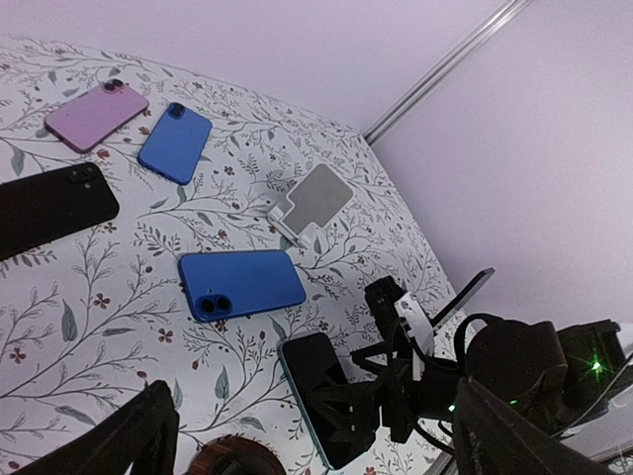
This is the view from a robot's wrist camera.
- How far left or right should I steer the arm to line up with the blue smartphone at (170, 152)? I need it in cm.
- Left 17.6 cm.
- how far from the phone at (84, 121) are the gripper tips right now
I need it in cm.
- Around 38.3 cm.
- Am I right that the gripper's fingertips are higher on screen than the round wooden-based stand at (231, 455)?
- Yes.
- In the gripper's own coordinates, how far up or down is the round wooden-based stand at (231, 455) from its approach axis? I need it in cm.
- Down 16.9 cm.
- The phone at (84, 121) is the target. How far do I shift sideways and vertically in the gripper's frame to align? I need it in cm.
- Left 26.2 cm, up 6.8 cm.
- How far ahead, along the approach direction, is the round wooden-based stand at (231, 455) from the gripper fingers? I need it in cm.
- Around 6.2 cm.
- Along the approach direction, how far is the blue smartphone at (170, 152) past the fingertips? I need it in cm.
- Around 32.0 cm.
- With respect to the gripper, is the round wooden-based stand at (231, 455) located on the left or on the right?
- Left.
